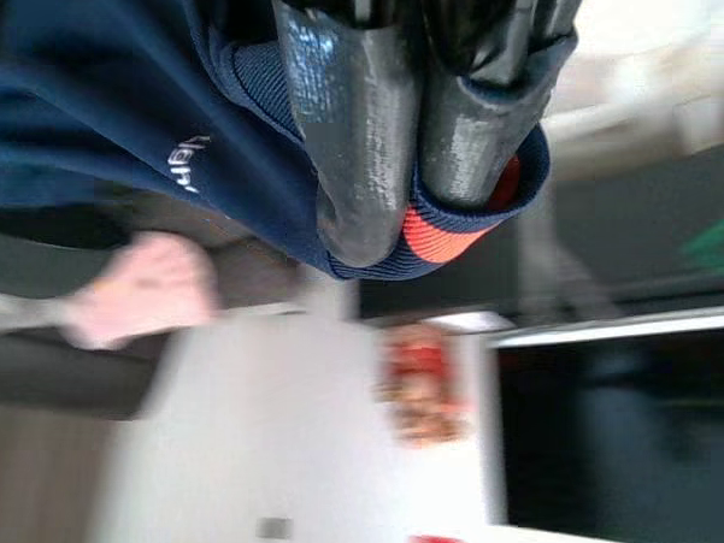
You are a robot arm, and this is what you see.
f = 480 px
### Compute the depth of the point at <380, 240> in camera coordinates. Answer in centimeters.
About 7.7 cm

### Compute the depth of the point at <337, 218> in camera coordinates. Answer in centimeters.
About 7.4 cm

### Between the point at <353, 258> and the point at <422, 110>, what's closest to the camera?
The point at <422, 110>

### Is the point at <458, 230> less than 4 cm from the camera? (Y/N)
N

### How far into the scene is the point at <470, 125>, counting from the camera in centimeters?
About 6.0 cm

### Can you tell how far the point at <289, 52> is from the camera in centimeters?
About 6.1 cm

